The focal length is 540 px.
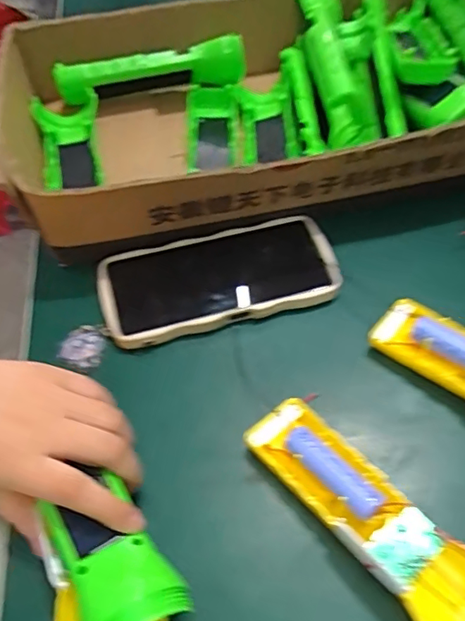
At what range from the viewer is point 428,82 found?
0.435m

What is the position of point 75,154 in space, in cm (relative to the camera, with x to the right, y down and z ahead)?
(-13.0, -12.6, 49.8)

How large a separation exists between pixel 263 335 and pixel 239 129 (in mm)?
215

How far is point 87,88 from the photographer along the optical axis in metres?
0.514

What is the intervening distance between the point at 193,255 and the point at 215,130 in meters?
0.154

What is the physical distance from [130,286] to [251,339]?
9.8cm

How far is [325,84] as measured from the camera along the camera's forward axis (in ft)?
1.469

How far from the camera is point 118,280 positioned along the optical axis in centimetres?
41.3

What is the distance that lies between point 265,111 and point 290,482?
0.350 metres

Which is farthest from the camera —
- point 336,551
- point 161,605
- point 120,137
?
point 120,137

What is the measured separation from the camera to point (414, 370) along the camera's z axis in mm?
353

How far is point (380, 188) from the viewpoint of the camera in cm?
43.8

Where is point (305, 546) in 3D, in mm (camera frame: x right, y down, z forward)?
(44, 140, 293)

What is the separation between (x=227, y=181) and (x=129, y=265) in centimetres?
9.8

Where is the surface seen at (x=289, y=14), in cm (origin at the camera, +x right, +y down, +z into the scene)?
(5.7, -26.4, 54.1)

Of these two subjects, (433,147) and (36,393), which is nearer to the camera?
(36,393)

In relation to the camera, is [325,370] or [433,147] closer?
[325,370]

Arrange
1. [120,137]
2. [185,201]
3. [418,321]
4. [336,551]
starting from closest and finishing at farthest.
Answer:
[336,551], [418,321], [185,201], [120,137]

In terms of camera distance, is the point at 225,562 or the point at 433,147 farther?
the point at 433,147

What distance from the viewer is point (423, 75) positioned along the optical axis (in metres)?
0.433

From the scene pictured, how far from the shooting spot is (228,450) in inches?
13.13

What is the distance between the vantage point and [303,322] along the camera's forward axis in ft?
1.288

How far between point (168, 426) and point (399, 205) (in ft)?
0.879
